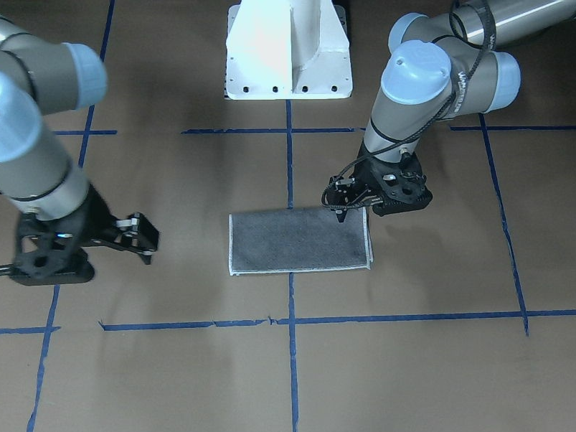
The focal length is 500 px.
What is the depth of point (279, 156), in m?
0.969
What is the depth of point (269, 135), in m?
0.988
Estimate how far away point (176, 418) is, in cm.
76.6
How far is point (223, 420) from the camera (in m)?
0.768
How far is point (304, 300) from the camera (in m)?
0.849
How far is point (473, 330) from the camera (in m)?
0.843
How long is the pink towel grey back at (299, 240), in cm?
25.0
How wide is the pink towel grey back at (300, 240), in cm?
11.6
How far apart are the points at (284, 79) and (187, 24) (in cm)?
29.2
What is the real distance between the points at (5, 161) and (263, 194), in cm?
51.6
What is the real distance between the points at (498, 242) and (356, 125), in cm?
36.4
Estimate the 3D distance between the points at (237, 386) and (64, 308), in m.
0.319
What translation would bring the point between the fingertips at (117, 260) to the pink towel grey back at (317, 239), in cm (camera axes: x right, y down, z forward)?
28.1, -3.9, 18.6
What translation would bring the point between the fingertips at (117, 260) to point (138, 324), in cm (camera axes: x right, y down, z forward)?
-1.3, 10.4, 11.4
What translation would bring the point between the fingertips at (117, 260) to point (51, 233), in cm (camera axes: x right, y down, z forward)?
0.3, -2.9, -17.4
